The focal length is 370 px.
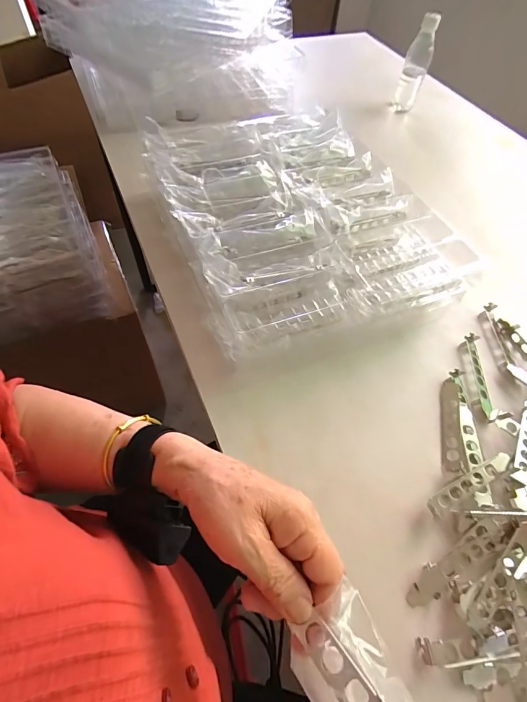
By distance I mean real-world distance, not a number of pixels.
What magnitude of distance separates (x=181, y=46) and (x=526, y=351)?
30.07 inches

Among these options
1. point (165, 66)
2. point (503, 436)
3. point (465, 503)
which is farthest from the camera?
point (165, 66)

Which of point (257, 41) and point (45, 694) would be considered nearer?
point (45, 694)

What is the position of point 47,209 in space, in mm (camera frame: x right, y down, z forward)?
(-421, -277, 717)

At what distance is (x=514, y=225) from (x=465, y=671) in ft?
2.738

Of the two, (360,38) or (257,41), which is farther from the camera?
(360,38)

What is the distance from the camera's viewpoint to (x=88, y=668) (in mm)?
168

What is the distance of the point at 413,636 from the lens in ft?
1.072

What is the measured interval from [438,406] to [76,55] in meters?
0.922

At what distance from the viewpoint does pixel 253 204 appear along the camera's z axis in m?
0.490

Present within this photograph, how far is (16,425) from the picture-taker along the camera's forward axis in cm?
30.4

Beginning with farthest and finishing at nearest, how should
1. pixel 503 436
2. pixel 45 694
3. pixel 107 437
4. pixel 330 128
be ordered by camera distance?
pixel 330 128 → pixel 503 436 → pixel 107 437 → pixel 45 694

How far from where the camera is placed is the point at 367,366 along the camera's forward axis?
469mm

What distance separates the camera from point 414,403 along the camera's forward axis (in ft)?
1.492

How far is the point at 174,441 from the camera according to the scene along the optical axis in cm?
27.9

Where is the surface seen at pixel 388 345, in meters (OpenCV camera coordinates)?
(0.167, -0.006, 0.486)

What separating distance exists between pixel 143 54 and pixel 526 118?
5.297 ft

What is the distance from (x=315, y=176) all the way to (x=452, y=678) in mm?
590

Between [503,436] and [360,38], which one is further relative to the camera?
[360,38]

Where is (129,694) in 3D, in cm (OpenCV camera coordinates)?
(-6.6, 16.9, 17.9)

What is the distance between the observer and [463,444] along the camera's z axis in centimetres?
41.5

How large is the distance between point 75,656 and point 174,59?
33.55 inches

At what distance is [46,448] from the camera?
0.302 meters
